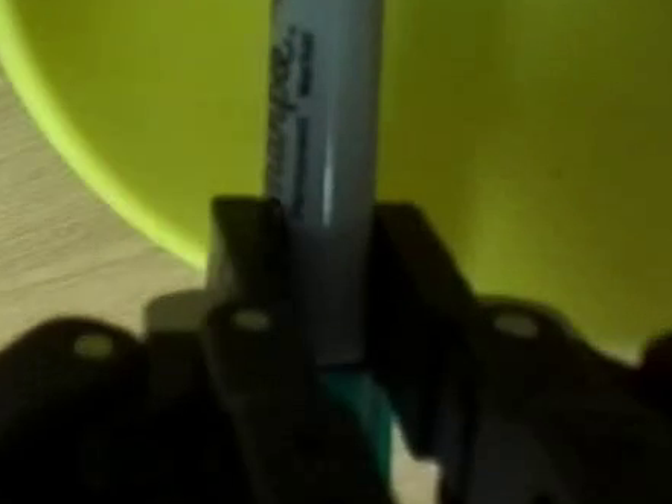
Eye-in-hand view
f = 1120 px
Compute the norm of the vector from the point at (183, 337) to the point at (273, 433). Measure in inches.
approx. 1.4in
I'm wondering how far the point at (485, 247) is from the point at (276, 70). Measure in inches.
approx. 2.6in
Which is at less depth: the point at (198, 209) or the point at (273, 433)?
the point at (273, 433)
Find the depth of the point at (485, 247). Measure in inches.
approx. 8.3in
